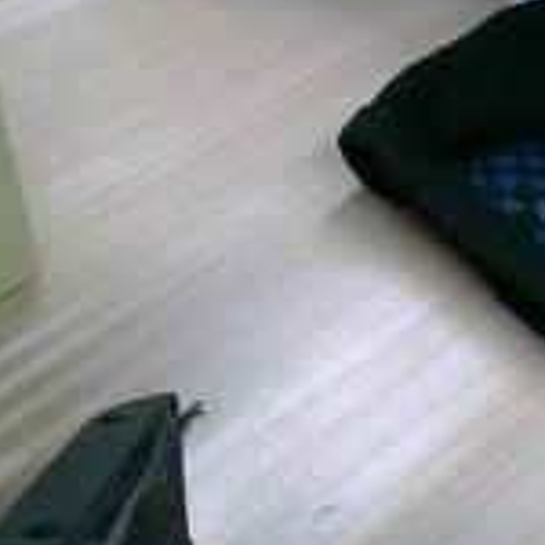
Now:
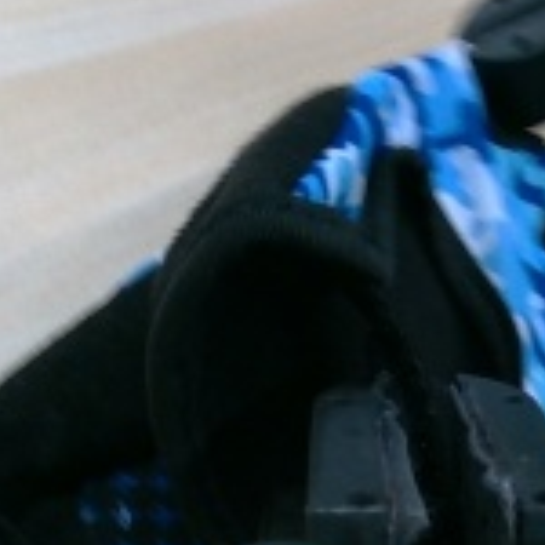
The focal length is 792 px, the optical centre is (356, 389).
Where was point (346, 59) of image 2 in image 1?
out of view
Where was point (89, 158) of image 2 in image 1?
out of view
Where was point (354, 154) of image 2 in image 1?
out of view
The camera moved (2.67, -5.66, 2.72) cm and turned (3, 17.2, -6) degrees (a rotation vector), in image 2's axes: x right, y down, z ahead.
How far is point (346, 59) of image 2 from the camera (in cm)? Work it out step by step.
Same point in image 1: out of view, so can't triangulate
Depth ≈ 25.7 cm
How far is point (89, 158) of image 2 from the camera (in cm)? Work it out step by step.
Same point in image 1: out of view, so can't triangulate
Depth ≈ 19.0 cm
